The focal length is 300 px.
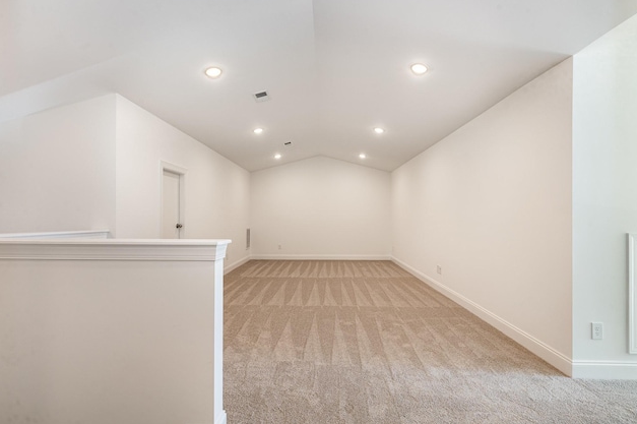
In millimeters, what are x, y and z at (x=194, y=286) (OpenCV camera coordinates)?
(-635, 381, 1528)

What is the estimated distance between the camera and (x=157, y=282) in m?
1.55

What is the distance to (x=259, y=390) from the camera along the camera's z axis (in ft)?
6.48

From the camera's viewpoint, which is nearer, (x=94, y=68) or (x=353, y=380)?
(x=353, y=380)

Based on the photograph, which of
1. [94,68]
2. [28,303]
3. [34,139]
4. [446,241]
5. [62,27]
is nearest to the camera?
[28,303]

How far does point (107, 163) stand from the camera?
298 centimetres

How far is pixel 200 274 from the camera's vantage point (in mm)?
1527

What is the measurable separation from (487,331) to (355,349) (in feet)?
4.75

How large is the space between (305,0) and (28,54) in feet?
6.52

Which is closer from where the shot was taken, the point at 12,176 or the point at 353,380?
the point at 353,380

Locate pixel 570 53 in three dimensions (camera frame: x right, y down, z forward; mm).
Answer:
(1849, -1162, 2191)

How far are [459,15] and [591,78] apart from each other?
44.1 inches

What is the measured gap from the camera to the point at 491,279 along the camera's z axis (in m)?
3.21

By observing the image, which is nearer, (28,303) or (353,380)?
(28,303)

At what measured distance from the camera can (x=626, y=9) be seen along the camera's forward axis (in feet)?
5.96

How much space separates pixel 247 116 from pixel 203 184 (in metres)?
1.65

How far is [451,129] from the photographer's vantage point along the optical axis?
4.18 metres

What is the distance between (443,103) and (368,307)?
8.59 ft

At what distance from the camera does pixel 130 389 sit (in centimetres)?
156

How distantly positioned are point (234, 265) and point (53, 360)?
16.8 feet

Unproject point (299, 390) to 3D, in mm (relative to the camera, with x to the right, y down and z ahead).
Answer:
(-128, 1187, 1971)

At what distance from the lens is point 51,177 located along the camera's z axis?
9.81ft

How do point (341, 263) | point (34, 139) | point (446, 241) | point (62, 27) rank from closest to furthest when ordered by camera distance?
point (62, 27), point (34, 139), point (446, 241), point (341, 263)
